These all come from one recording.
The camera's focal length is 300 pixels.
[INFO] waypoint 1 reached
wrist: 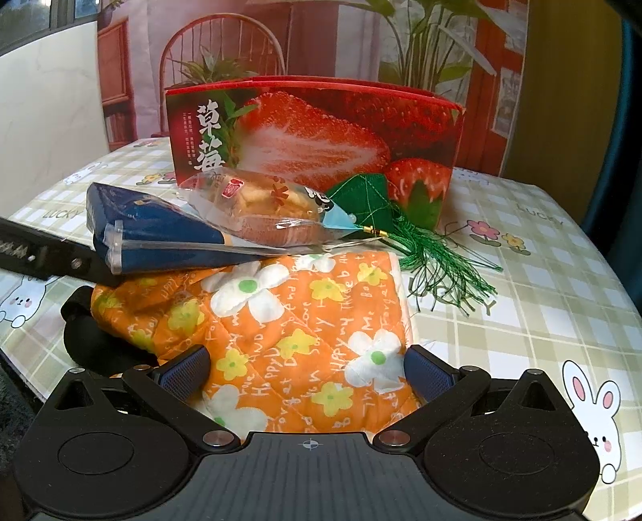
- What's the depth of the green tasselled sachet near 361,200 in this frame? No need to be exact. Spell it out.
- Two hundred forty-one millimetres.
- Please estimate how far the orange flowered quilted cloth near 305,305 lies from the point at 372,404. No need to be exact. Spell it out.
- Seventy millimetres.
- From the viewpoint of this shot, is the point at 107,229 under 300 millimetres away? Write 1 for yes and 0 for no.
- 1
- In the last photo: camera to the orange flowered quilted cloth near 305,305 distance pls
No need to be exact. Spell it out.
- One hundred seventy-three millimetres.
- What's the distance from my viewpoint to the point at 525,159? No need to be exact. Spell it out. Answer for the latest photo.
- Four hundred ninety-six millimetres.
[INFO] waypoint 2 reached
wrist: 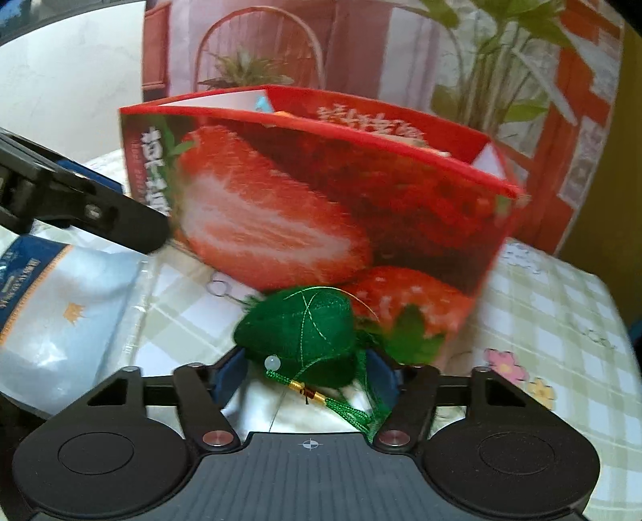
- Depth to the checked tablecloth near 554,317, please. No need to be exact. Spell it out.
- Two hundred forty-three millimetres.
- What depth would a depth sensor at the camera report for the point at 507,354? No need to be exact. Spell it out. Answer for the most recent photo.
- Two hundred two millimetres.
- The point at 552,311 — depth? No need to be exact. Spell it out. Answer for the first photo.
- Two hundred three millimetres.
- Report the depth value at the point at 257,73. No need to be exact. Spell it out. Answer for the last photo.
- Five hundred fifty-nine millimetres.
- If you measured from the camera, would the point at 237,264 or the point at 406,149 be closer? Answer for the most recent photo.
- The point at 406,149.
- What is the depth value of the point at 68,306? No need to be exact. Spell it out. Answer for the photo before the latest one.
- One hundred sixty-eight millimetres.
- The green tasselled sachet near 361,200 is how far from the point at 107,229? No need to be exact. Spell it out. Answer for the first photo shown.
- One hundred ninety millimetres.
